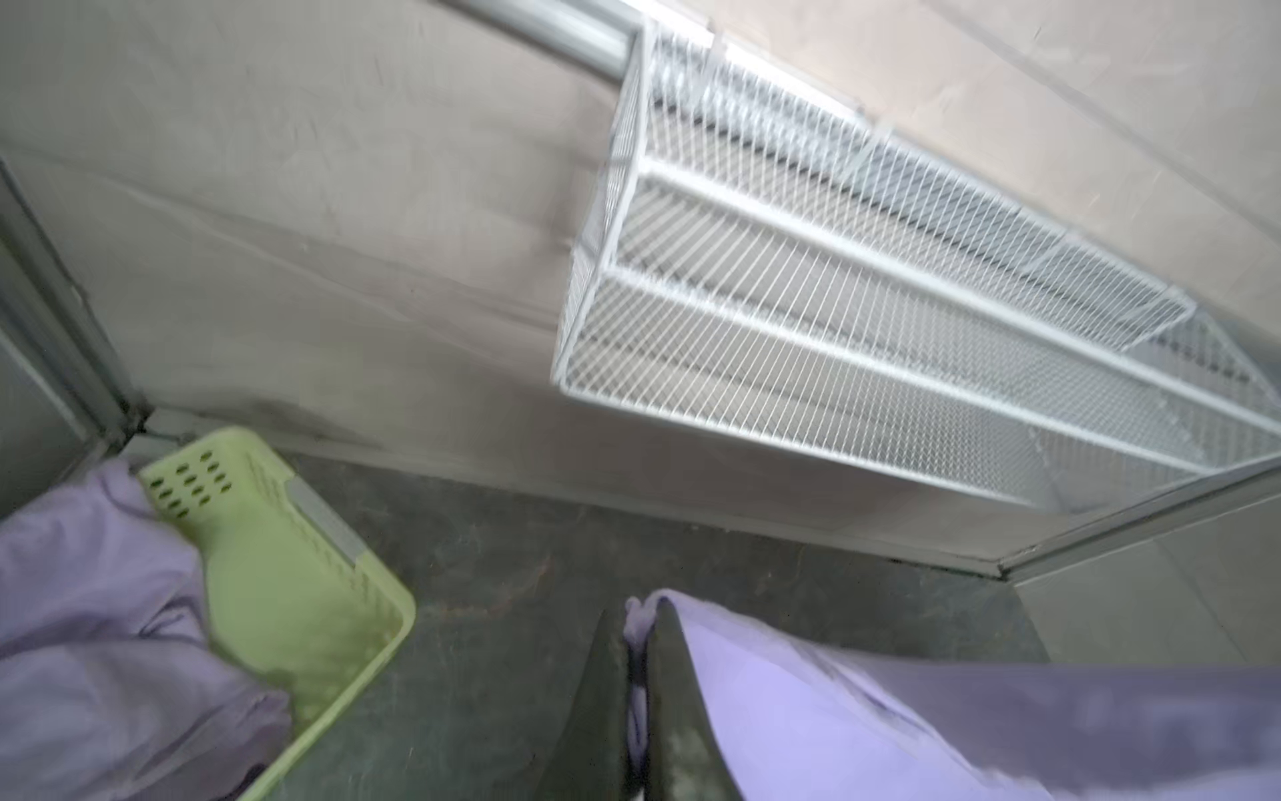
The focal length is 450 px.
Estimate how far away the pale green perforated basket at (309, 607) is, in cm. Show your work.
Physical size ≈ 14.6 cm
Edges: (209, 624), (386, 568)
Size in the image = √((386 - 209)² + (624 - 568)²) = 186 px
Distance = focal length × physical size / size in the image = 450 × 14.6 / 186 = 35.3 cm
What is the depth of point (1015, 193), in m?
0.29
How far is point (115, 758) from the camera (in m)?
0.26
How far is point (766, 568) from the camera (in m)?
0.56
